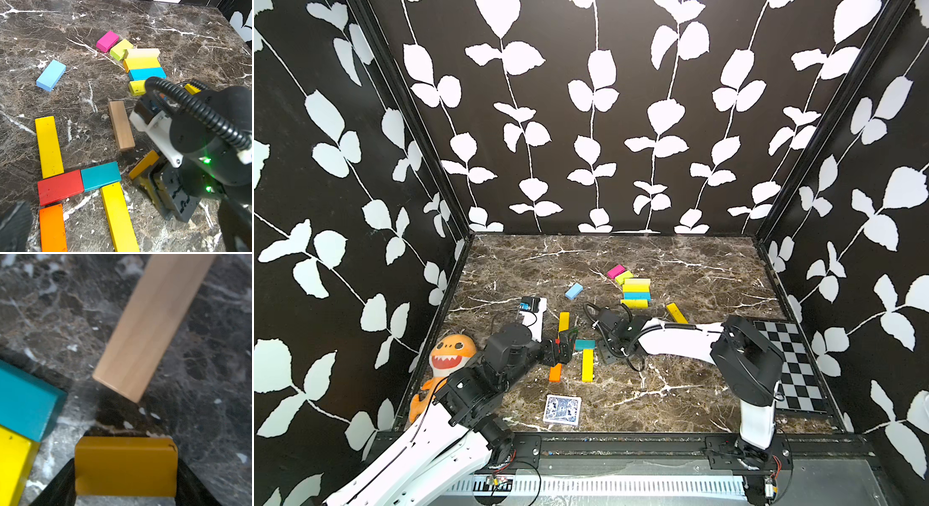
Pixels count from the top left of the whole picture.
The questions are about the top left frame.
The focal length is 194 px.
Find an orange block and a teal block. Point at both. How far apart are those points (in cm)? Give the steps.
Orange block: at (54, 238), depth ≈ 24.3 cm
Teal block: at (100, 176), depth ≈ 29.9 cm
Offset in the image plane ≈ 7.3 cm
Depth offset = 29.9 - 24.3 = 5.6 cm
Distance = sqrt(offset in the image plane^2 + depth offset^2) = sqrt(7.3^2 + 5.6^2) = 9.2 cm
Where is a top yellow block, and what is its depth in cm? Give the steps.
Position in the image: (48, 147)
Opposite edges: (43, 117), (53, 176)
Span in pixels = sqrt((53 - 43)^2 + (176 - 117)^2) = 60 px
True span ≈ 8.9 cm
Depth = focal length * true span / span in pixels = 194 * 8.9 / 60 = 28.8 cm
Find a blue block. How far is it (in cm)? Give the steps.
Position in the image: (50, 75)
Opposite edges: (42, 88), (60, 62)
Span in pixels = sqrt((60 - 42)^2 + (88 - 62)^2) = 32 px
True span ≈ 6.2 cm
Depth = focal length * true span / span in pixels = 194 * 6.2 / 32 = 37.6 cm
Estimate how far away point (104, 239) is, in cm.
27.2
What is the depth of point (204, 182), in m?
0.214
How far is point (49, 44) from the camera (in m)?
0.425
